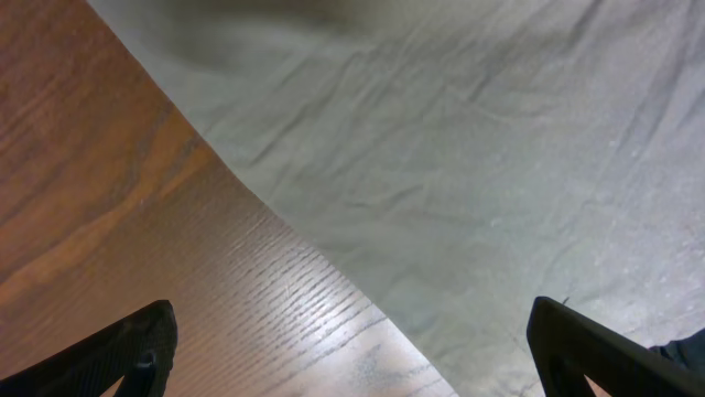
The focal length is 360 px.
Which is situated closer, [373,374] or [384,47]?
[384,47]

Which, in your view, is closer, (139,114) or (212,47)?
(212,47)

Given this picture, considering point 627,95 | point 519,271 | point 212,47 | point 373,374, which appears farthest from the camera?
point 373,374

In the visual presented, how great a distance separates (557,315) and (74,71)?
26.3 centimetres

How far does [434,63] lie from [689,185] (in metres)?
0.191

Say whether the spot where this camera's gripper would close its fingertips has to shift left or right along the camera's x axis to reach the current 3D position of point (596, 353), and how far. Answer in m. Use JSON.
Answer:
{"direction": "right", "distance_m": 0.049}

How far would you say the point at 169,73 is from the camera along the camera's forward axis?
0.630 ft

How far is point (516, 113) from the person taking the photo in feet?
0.692

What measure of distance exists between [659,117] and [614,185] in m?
0.047

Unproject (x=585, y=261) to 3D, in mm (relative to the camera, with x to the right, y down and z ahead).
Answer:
(166, 45, 249)

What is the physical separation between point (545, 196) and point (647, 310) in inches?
5.15

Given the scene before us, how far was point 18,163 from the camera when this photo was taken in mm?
216

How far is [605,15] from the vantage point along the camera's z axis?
0.639ft

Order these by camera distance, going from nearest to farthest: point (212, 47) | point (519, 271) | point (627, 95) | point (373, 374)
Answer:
point (212, 47) → point (627, 95) → point (519, 271) → point (373, 374)

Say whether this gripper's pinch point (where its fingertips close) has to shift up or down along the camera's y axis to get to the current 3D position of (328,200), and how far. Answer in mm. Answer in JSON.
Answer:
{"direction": "up", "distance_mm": 33}

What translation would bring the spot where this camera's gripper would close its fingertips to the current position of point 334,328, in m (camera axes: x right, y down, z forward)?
(-0.011, 0.061, 0.168)

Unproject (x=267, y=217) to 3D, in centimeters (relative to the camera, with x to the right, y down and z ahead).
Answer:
(-5.4, 1.4, 23.7)

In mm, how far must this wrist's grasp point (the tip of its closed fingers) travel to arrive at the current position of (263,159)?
135

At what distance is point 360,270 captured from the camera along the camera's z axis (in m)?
0.242

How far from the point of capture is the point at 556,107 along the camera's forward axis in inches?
8.31

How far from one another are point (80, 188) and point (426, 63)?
22.4 cm

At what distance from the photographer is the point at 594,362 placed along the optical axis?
2.77 inches

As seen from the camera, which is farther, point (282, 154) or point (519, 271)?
point (519, 271)

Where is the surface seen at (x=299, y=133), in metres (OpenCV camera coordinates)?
(-0.028, -0.036, 0.203)

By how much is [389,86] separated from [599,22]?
12.2cm

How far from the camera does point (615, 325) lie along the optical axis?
266 millimetres

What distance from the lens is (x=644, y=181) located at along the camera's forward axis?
231 millimetres
